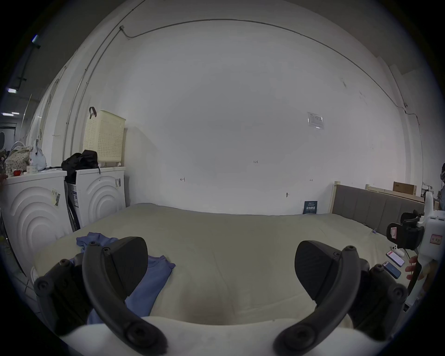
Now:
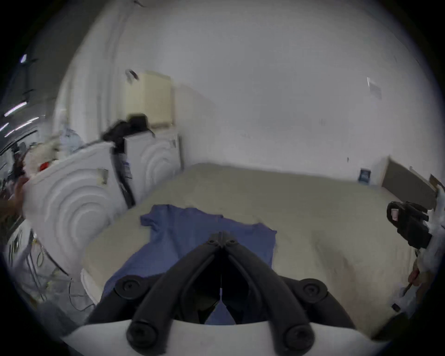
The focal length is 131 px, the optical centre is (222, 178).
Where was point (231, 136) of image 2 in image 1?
[170, 179]
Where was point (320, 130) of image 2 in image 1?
[254, 170]
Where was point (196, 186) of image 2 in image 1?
[127, 222]
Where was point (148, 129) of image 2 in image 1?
[97, 166]
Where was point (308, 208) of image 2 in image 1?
[224, 245]
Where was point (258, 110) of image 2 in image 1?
[193, 155]
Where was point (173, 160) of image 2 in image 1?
[118, 198]
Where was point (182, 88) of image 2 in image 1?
[134, 131]
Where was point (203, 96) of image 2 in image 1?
[149, 141]
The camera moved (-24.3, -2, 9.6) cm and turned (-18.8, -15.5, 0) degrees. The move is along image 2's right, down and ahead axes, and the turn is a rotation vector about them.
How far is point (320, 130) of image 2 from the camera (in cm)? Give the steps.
In image 1: (254, 170)
Lens distortion: too large to triangulate
Depth by eye ≈ 83.6 cm
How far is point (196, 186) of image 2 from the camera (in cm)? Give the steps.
In image 1: (127, 222)
Lens distortion: too large to triangulate
Depth by eye ≈ 75.7 cm
